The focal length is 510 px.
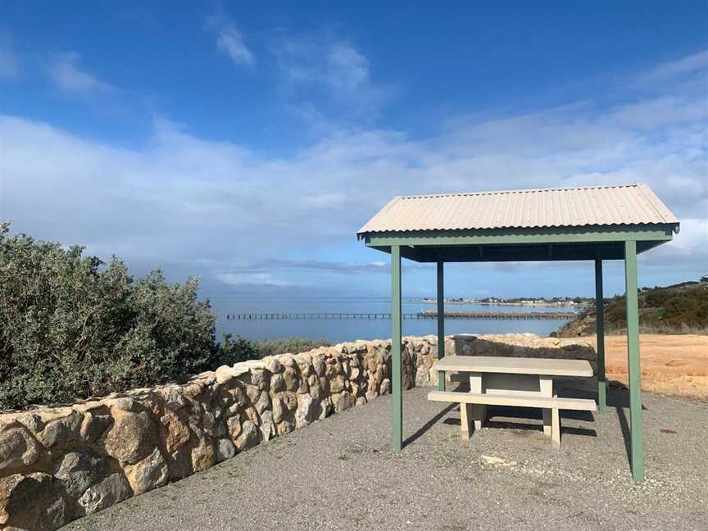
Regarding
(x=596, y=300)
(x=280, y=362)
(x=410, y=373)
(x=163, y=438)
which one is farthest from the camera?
(x=410, y=373)

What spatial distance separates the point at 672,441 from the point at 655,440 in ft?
0.56

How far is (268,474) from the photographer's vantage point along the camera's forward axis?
15.3 feet

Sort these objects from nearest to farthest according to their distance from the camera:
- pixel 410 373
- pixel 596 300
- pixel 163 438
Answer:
1. pixel 163 438
2. pixel 596 300
3. pixel 410 373

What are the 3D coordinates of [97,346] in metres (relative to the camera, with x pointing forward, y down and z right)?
(5.11, 0.81, -2.58)

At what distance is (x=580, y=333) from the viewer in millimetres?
20891

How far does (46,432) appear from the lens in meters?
3.47

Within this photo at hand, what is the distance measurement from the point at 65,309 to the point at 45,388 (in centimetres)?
122

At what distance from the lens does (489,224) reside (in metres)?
5.25

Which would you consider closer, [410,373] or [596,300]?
[596,300]

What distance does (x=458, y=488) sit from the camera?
4344mm

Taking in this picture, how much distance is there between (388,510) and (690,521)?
2.20m

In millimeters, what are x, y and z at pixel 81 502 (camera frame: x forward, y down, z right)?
(3682, 1718, -1973)

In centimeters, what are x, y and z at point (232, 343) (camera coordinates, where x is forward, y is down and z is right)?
(767, 118, -184)

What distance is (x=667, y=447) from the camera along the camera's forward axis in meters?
5.56

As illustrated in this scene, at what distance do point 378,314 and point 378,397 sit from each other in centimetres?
4938

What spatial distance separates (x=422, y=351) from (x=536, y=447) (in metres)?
4.13

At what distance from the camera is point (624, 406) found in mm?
7508

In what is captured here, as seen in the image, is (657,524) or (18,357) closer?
(657,524)

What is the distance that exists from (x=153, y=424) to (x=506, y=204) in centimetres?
443

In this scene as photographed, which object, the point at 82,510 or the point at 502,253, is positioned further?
the point at 502,253

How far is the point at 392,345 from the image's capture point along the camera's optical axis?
5559mm

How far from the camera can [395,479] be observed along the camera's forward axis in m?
4.57
